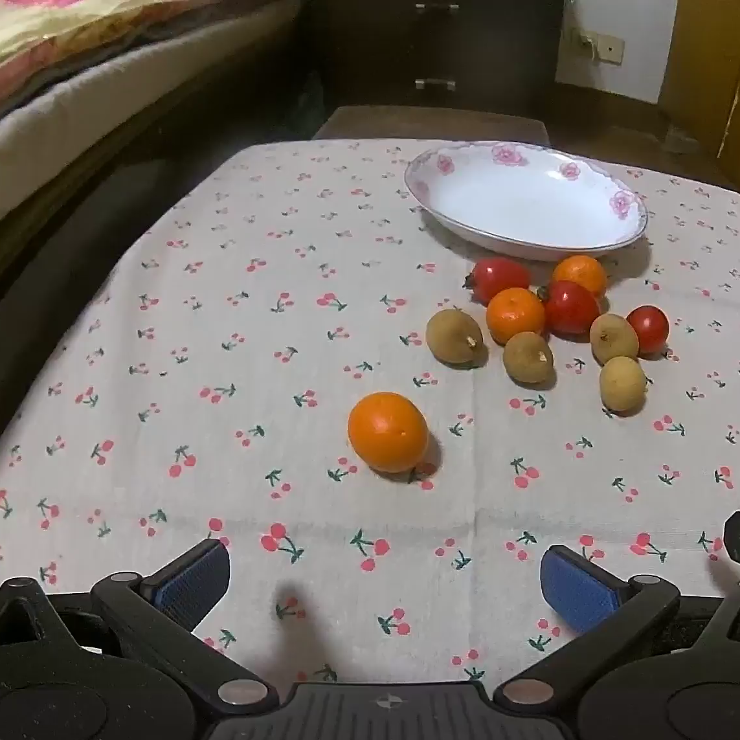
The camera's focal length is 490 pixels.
The lone orange is approximately 3.6 centimeters in width.
Between the white oval dish and the cherry-print cloth, the nearer to the camera turns out to be the cherry-print cloth.
In this image, the depth of the lone orange is roughly 19.7 centimeters.
